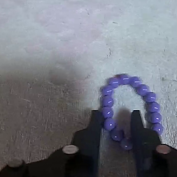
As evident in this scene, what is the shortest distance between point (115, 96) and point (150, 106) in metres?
0.027

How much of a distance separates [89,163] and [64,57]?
0.101 meters

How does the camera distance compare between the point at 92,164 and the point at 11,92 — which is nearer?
the point at 92,164

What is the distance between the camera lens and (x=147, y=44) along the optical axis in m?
0.155

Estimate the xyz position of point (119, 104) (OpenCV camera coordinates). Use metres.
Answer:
(0.022, 0.012, 0.131)

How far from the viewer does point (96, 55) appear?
0.509ft

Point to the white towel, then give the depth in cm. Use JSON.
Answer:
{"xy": [84, 15], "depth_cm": 18.4}

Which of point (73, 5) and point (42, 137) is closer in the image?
point (42, 137)

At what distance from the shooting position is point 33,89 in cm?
14.2

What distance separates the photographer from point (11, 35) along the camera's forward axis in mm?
181

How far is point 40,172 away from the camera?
0.242 ft

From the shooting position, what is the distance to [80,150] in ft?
0.275

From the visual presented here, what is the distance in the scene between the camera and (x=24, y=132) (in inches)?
4.89

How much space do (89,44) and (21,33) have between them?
0.263ft

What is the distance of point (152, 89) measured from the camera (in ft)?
0.439

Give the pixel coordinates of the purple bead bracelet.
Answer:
[130, 108]

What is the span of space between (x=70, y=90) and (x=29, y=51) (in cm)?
6.2

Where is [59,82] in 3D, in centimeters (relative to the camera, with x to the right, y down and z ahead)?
(-2.3, -0.4, 14.4)

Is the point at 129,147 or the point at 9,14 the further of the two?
the point at 9,14
